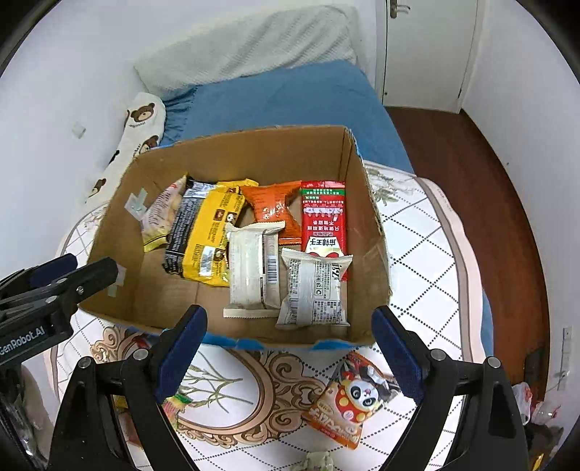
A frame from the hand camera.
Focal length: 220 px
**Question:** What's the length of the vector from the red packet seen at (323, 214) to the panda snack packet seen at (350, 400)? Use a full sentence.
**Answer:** The red packet seen at (323, 214) and the panda snack packet seen at (350, 400) are 0.230 m apart.

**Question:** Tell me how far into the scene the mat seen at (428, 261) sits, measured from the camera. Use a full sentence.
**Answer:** From the lens, the mat seen at (428, 261) is about 0.263 m away.

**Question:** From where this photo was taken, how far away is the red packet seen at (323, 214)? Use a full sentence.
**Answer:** Along the camera's viewing axis, the red packet seen at (323, 214) is 0.285 m out.

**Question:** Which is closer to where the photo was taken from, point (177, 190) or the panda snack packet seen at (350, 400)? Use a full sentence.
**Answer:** Of point (177, 190) and the panda snack packet seen at (350, 400), the one in front from the camera's view is the panda snack packet seen at (350, 400).

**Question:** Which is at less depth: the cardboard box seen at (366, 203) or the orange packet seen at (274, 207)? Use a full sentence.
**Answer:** Between the cardboard box seen at (366, 203) and the orange packet seen at (274, 207), the one closer to the camera is the cardboard box.

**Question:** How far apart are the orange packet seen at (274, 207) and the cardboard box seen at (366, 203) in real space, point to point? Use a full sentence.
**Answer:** The cardboard box seen at (366, 203) lies at a distance from the orange packet seen at (274, 207) of about 0.117 m.

